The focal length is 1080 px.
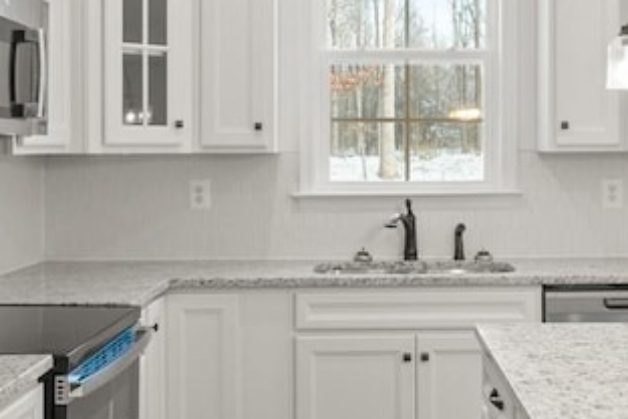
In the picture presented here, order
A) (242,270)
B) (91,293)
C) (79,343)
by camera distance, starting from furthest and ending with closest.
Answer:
(242,270)
(91,293)
(79,343)

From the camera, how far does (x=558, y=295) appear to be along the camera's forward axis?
12.1ft

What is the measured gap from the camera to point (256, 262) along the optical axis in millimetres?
4270

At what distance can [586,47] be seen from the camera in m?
3.97

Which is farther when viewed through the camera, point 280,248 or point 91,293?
point 280,248

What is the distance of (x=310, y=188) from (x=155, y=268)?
28.4 inches

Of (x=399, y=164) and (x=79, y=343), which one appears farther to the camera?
(x=399, y=164)

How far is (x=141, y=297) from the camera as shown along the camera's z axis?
3.28 m

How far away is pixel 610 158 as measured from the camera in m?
4.25

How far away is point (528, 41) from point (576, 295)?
1.13m

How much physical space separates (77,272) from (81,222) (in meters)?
0.46

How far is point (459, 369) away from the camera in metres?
3.73

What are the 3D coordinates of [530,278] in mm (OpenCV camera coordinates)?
(750, 241, 3681)

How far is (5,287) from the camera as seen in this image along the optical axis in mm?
3493

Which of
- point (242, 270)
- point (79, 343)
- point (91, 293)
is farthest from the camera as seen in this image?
point (242, 270)

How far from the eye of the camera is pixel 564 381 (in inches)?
77.8

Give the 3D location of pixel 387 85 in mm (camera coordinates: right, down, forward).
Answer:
(303, -509, 4419)

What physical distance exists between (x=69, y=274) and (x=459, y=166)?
1.60m

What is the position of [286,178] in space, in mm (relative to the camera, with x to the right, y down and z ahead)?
(-107, -125, 4336)

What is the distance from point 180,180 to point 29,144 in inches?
41.6

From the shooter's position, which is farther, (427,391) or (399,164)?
(399,164)

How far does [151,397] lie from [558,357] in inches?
68.6

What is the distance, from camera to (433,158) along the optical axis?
4.40 m
